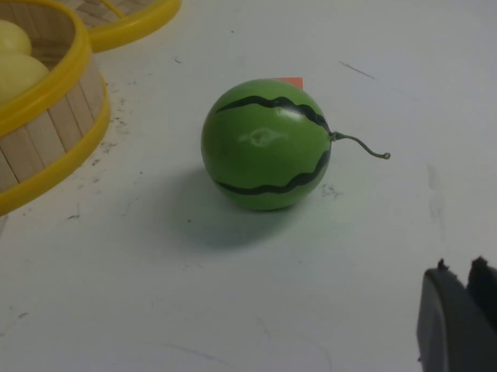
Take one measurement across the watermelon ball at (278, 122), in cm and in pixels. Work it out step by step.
Physical size ≈ 6.9 cm
Edge pixels: (257, 79), (312, 190)
Apparent size = sqrt((312 - 257)^2 + (190 - 79)^2) = 124 px
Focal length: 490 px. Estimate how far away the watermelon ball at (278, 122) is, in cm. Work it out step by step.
Distance from the camera = focal length * physical size / apparent size = 490 * 6.9 / 124 = 27.3 cm
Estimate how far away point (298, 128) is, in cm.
25.9
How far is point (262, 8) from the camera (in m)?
0.529
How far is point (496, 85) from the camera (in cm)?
38.8
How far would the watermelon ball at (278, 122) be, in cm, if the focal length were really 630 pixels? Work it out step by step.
Distance from the camera = focal length * physical size / apparent size = 630 * 6.9 / 124 = 35.1 cm
